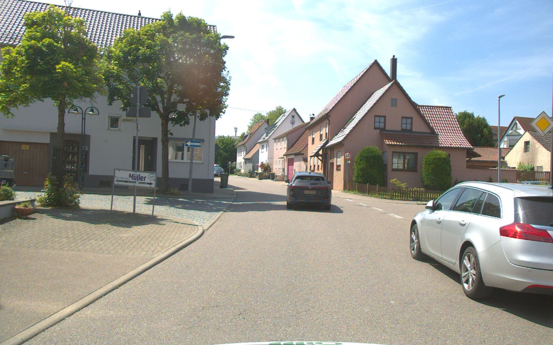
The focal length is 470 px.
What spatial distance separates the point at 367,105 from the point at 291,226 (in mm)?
25471

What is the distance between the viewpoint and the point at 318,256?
8.61m

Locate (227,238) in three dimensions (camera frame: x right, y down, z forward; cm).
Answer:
(-126, 155, 1092)

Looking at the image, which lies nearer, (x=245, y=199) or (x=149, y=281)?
(x=149, y=281)

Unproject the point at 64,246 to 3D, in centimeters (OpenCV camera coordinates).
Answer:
(-384, 131, 823)

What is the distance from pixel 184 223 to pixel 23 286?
7.41 m

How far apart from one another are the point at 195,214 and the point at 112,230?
5.31 metres

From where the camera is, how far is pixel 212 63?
20.5 m

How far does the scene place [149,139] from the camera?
83.3ft

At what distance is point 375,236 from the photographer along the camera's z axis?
11497 millimetres

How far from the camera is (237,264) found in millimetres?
7773

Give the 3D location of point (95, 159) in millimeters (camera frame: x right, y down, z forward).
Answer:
(-9525, -510, 23911)

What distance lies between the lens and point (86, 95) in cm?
1340

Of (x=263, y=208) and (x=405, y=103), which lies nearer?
(x=263, y=208)

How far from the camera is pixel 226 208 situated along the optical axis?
18473mm

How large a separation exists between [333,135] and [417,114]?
7.49 metres

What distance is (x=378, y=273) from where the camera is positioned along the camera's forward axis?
23.8ft

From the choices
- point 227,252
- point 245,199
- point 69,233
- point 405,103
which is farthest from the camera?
point 405,103

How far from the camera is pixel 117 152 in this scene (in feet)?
79.4

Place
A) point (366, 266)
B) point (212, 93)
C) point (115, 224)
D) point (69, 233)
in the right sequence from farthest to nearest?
point (212, 93), point (115, 224), point (69, 233), point (366, 266)

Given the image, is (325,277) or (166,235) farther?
(166,235)

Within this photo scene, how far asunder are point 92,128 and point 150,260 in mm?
17977

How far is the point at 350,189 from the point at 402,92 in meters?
8.46
